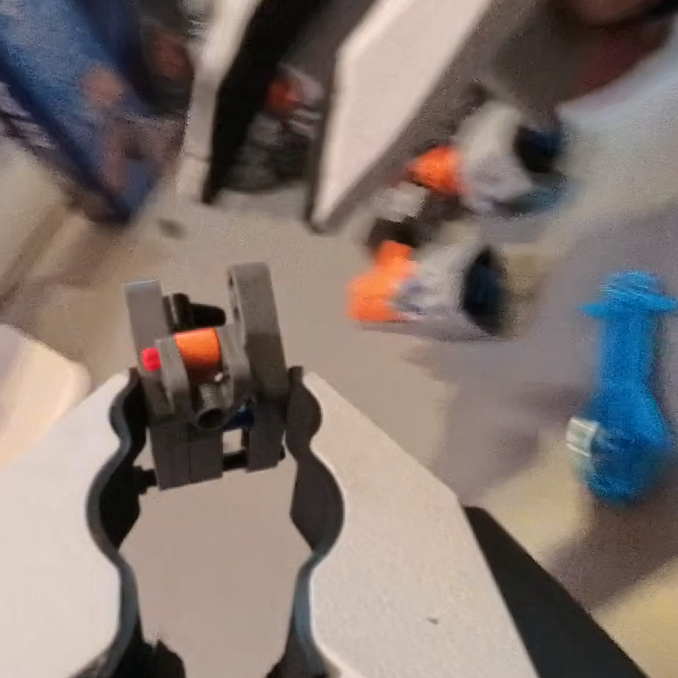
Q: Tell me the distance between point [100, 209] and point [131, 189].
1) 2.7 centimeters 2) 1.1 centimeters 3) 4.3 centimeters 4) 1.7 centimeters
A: 1)
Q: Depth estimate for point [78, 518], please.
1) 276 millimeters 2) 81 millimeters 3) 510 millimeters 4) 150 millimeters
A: 2)
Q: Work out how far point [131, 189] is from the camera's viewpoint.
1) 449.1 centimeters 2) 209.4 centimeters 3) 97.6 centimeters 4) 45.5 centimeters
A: 4)
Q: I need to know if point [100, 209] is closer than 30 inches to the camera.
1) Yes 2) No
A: 1)
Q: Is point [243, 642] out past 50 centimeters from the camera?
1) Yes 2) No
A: 2)
